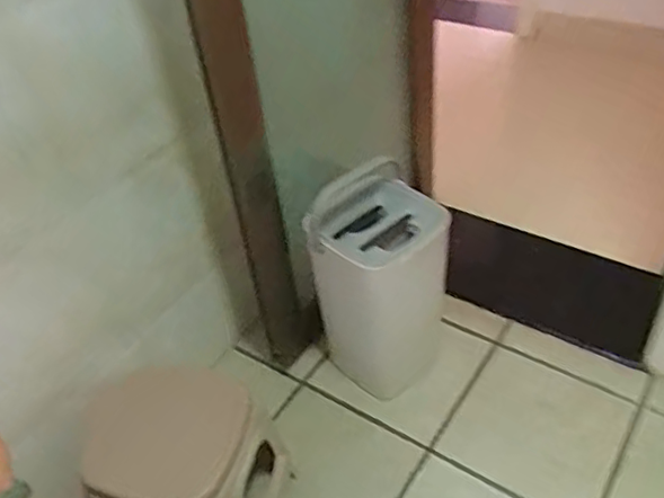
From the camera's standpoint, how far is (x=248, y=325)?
1.39m

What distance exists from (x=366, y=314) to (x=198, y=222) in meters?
0.37

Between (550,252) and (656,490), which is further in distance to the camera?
(550,252)

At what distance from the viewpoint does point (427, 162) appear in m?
1.82

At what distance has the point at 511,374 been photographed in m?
1.35

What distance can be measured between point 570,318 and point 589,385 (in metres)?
0.32

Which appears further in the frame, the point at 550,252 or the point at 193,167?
the point at 550,252

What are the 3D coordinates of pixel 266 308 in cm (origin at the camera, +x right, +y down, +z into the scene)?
(-13.4, 12.1, 134.5)

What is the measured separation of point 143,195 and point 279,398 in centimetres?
52.9

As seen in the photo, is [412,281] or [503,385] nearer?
[412,281]

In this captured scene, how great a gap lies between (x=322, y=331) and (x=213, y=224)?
326mm

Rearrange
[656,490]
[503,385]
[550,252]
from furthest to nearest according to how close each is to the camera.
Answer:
[550,252] > [503,385] > [656,490]

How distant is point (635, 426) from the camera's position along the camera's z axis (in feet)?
4.01

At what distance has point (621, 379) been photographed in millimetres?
1294

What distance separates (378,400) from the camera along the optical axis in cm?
132.5

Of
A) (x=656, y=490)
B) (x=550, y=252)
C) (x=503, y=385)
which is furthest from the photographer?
(x=550, y=252)

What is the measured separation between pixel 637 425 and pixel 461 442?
0.33m

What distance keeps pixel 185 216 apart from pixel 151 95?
0.799 ft

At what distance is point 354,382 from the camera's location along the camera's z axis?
1.36 meters

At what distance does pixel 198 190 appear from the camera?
121.7 centimetres

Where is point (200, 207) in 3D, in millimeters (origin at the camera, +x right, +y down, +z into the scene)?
(-248, -77, 1232)

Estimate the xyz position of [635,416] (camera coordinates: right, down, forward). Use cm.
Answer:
(57.4, 31.7, 124.1)

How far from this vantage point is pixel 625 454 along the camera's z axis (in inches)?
46.83
